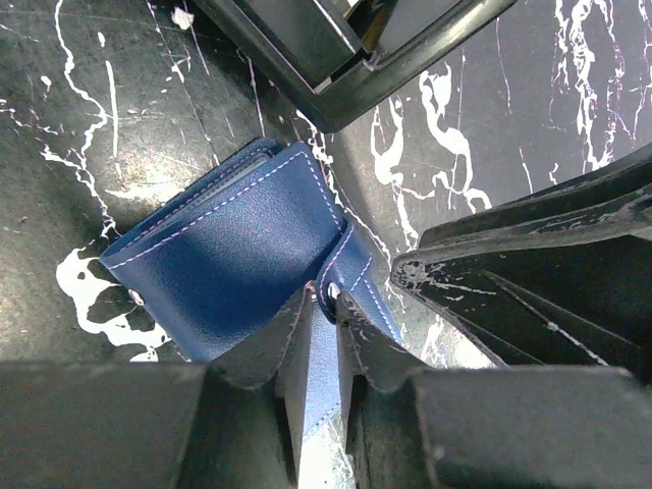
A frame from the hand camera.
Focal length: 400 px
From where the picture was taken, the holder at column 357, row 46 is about 4.6 in away.
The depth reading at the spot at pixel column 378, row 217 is 7.4 in.
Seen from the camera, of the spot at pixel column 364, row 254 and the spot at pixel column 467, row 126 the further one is the spot at pixel column 467, row 126.
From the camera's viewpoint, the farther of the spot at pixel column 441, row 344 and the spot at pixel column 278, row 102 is the spot at pixel column 441, row 344.
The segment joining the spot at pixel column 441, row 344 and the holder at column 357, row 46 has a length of 6.7 in.
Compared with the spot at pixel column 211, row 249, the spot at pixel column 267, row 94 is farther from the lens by 0.9 in.
